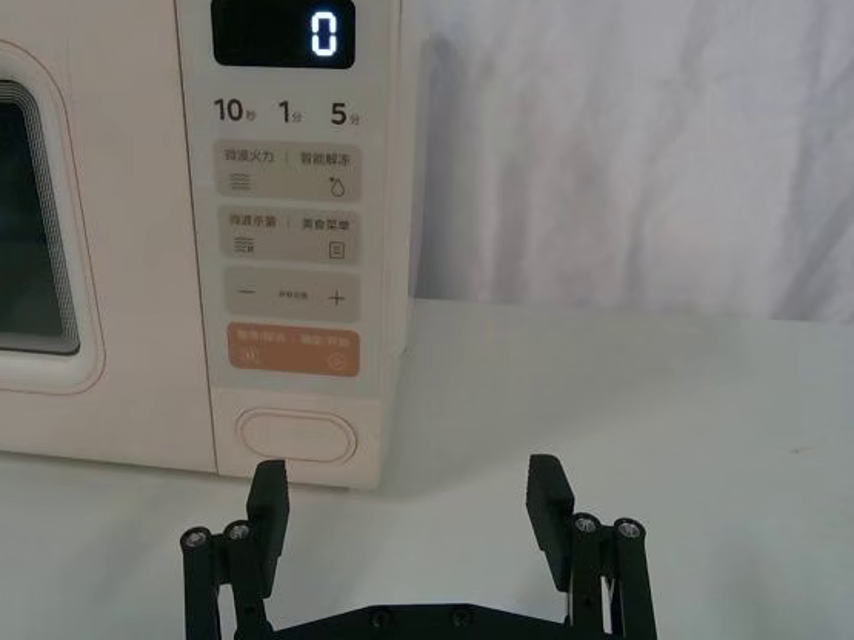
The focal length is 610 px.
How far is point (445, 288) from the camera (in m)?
0.618
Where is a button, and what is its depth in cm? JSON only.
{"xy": [296, 436], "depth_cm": 28.6}
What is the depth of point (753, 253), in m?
0.568
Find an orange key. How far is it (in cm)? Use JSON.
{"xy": [296, 351], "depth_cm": 26.8}
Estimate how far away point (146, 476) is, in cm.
31.5
